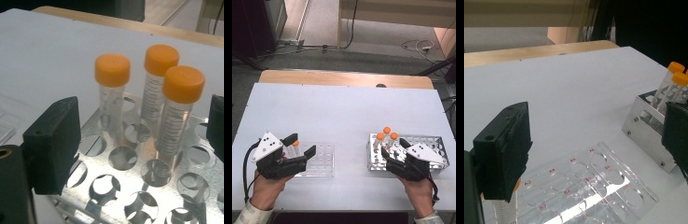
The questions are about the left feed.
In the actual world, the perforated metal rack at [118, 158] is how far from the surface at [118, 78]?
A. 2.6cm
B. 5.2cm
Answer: B
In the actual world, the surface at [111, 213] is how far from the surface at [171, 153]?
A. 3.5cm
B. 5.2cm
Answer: B
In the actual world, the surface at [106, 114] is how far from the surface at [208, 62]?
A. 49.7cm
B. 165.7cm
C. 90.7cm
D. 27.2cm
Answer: D
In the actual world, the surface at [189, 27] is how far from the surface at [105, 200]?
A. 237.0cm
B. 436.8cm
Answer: A
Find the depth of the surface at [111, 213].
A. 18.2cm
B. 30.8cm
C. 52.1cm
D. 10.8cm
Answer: D
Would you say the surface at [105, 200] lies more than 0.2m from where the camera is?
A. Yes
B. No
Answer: B
